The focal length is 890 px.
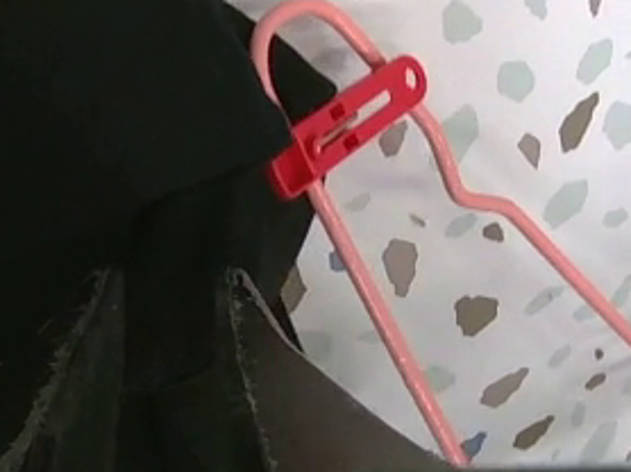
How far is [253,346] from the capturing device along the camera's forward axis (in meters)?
0.108

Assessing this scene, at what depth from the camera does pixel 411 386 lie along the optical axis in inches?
11.39

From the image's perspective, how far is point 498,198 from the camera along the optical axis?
0.928 feet

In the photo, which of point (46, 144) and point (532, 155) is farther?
point (532, 155)

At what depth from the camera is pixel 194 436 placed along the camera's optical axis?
18.9 centimetres

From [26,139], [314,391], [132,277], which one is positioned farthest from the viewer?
[132,277]

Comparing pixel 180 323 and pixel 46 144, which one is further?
pixel 180 323

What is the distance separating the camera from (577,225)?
12.16 inches

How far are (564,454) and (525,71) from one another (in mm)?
164

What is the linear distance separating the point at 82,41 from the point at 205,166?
0.033 meters

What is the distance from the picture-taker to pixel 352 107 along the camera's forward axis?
19.9 cm

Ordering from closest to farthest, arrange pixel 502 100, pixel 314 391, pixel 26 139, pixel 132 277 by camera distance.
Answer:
1. pixel 314 391
2. pixel 26 139
3. pixel 132 277
4. pixel 502 100

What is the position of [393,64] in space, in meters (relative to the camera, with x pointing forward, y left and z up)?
(0.203, -0.018, 0.039)

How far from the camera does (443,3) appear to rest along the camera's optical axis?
0.791 feet

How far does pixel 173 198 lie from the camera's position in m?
0.173

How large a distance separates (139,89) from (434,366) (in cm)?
17.2

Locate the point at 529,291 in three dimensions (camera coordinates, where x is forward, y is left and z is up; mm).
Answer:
(310, -71, -18)

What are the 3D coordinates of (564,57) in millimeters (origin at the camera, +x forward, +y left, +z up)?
(273, -75, 54)

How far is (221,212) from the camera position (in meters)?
0.182

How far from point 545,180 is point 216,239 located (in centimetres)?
14.5

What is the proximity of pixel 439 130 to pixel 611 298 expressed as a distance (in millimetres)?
119

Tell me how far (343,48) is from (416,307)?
0.302 feet

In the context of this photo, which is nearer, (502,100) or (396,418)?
(502,100)
